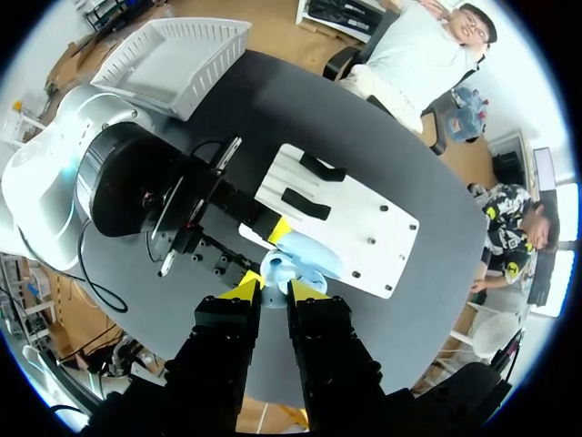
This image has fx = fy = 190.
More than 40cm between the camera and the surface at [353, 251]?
No.
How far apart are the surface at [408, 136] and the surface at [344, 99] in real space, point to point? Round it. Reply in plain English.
About 16cm, straight-line.
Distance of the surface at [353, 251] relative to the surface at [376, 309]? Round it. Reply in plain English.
Close to 13cm.
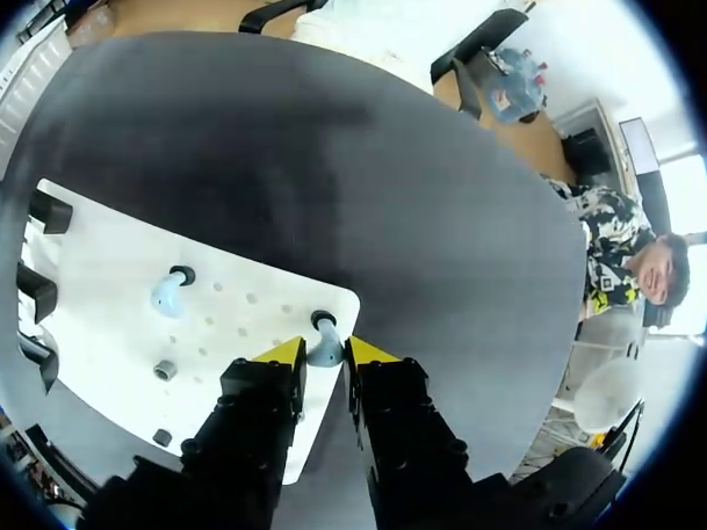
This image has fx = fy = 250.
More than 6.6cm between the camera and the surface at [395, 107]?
Yes.
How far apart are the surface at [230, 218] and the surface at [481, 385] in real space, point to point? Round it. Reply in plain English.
About 24cm, straight-line.
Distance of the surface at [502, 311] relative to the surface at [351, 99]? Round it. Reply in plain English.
Close to 21cm.
